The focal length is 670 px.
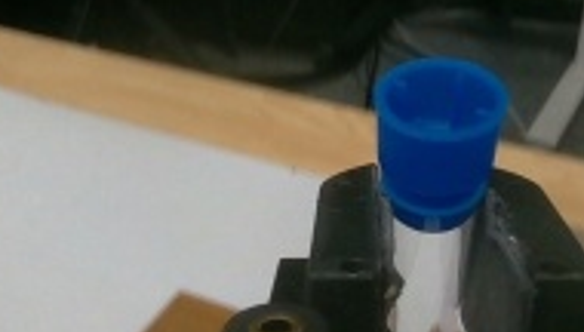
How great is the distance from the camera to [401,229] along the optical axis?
0.264 ft

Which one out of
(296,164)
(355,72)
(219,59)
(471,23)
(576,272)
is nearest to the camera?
(576,272)

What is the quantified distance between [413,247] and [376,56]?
1767 millimetres

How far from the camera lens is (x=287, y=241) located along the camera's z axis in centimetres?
32.8

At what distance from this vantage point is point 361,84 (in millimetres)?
1700

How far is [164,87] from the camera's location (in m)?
0.509

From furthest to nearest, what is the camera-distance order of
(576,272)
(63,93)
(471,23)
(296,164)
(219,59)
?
1. (471,23)
2. (219,59)
3. (63,93)
4. (296,164)
5. (576,272)

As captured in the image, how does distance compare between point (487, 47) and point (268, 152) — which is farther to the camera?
point (487, 47)

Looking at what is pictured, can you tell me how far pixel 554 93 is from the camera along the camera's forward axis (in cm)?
152.2

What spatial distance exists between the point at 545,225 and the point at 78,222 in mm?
313

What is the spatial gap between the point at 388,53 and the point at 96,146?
148.8 centimetres

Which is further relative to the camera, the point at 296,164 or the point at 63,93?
the point at 63,93

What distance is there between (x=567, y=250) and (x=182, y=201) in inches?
11.95

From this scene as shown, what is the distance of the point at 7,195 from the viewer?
38.6cm

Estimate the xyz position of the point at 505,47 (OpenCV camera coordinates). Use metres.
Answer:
(0.583, -0.322, 1.781)

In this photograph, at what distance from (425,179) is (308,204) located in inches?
10.88

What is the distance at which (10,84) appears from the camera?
53.7 cm

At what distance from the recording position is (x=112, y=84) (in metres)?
0.523

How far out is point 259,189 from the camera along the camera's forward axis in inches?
14.40

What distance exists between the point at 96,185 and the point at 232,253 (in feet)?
0.337

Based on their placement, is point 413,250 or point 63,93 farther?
point 63,93

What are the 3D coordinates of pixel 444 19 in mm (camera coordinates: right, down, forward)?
(452, -430, 1950)

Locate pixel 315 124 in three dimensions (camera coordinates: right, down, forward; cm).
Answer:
(1.7, -2.7, 44.8)
